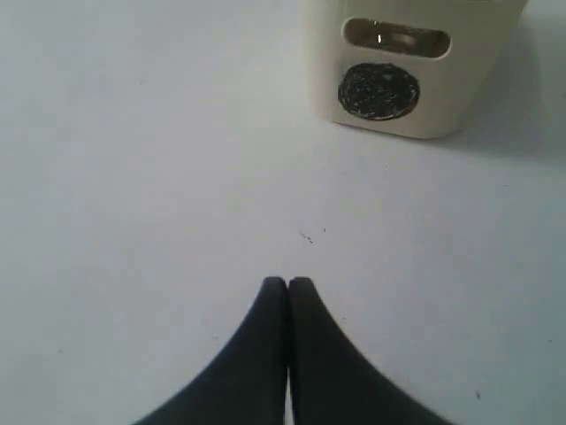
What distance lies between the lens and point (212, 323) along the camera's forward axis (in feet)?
0.959

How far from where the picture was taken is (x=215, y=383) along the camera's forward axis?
0.070 m

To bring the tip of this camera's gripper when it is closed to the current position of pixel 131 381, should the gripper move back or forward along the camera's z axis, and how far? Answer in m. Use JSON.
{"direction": "forward", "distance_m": 0.148}

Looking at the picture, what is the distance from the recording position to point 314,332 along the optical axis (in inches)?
3.41

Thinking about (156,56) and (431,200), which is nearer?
(431,200)

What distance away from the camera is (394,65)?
34.2 centimetres

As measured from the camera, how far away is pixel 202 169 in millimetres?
386

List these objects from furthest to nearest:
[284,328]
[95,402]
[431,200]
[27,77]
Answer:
[27,77] → [431,200] → [95,402] → [284,328]

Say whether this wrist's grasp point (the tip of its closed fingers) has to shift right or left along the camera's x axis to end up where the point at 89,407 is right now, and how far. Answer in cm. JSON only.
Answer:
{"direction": "left", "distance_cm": 11.4}

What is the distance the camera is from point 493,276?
12.64 inches

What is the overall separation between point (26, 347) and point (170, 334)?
0.295ft

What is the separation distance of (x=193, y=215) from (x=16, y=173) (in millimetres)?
163

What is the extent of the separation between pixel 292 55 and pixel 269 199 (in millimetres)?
210

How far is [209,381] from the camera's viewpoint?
0.233 ft

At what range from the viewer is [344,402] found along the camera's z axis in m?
0.064

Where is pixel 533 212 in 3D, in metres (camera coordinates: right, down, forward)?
(0.206, 0.016, 0.360)

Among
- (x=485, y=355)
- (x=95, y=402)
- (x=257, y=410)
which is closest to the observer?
(x=257, y=410)

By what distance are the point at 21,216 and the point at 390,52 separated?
315mm

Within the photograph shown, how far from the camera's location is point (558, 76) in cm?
47.2

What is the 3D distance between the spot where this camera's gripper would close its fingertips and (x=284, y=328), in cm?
2.9

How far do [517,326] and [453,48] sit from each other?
0.199 meters

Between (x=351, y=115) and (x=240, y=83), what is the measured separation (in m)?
0.133

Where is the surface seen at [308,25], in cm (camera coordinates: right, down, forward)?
(2.2, -13.5, 35.2)

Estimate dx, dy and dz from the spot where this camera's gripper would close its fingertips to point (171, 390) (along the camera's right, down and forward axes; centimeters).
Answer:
(-6.8, 8.7, 14.5)

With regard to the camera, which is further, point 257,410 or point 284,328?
point 284,328

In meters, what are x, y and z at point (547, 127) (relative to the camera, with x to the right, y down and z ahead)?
(0.256, -0.062, 0.422)

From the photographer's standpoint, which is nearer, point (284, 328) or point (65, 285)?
point (284, 328)
